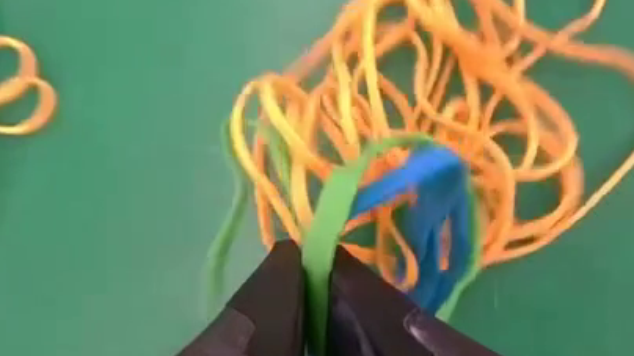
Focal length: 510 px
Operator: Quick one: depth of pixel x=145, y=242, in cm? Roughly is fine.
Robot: It's roughly 16 centimeters from the lens.
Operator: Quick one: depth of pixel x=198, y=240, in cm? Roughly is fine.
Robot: It's roughly 16 centimeters from the lens.
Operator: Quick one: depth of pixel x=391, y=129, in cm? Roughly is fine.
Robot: It's roughly 16 centimeters from the lens.
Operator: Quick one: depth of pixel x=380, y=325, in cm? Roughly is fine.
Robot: It's roughly 7 centimeters from the lens.
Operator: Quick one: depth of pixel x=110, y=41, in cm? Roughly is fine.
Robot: It's roughly 18 centimeters from the lens.
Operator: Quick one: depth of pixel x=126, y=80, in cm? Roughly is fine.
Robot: It's roughly 18 centimeters from the lens.
